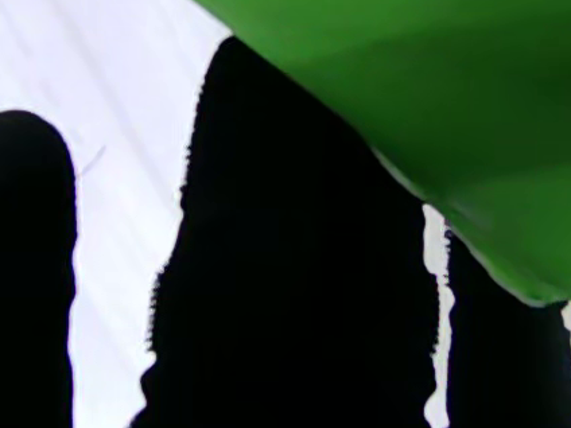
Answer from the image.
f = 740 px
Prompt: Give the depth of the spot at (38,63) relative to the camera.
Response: Approximately 44.7 cm

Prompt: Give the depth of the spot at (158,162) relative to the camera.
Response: Approximately 47.9 cm

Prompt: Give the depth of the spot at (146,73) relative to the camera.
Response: Approximately 46.7 cm

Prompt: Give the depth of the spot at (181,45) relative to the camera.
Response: Approximately 47.1 cm

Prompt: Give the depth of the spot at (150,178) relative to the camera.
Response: Approximately 47.9 cm

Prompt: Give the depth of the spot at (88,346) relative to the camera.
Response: Approximately 48.7 cm

